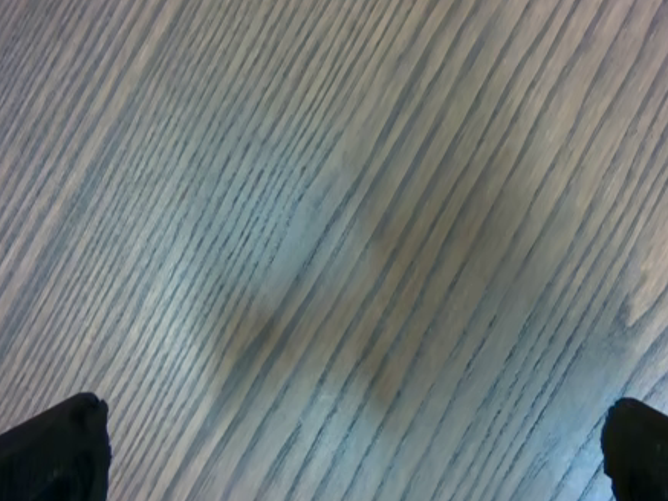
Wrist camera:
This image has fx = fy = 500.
Prompt: Camera distance of pixel (x=503, y=472)?
Response: 18.8 cm.

Prompt: Please determine how far apart pixel (x=509, y=439) and pixel (x=330, y=5) are.
Response: 17.9 cm.

Prompt: What distance is there between pixel (x=503, y=472) and pixel (x=64, y=112)?
Response: 21.7 cm.

Prompt: What's the depth to pixel (x=170, y=145)?
Response: 19.1 cm.

